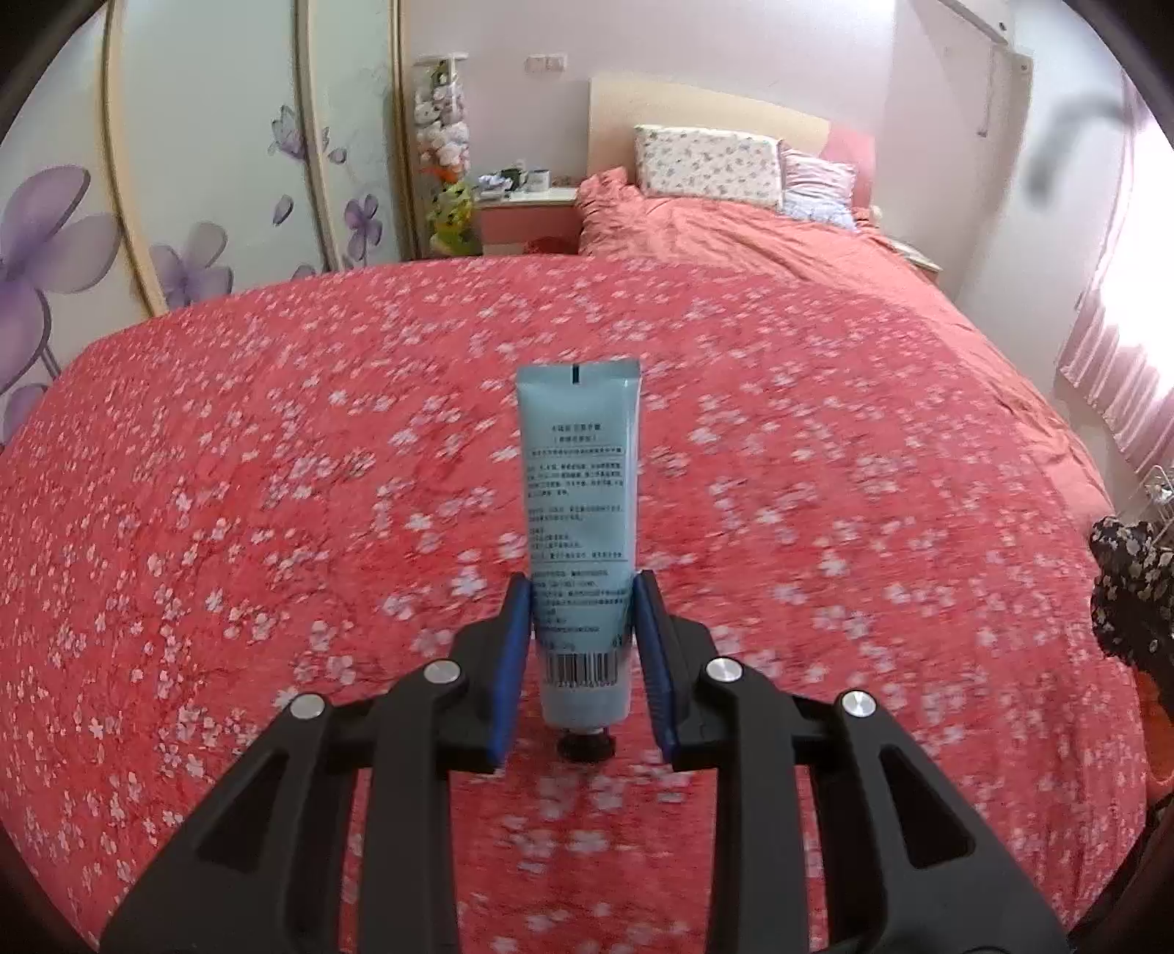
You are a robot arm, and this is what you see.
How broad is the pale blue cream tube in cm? 2.5 centimeters
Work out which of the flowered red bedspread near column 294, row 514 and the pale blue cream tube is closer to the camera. The pale blue cream tube
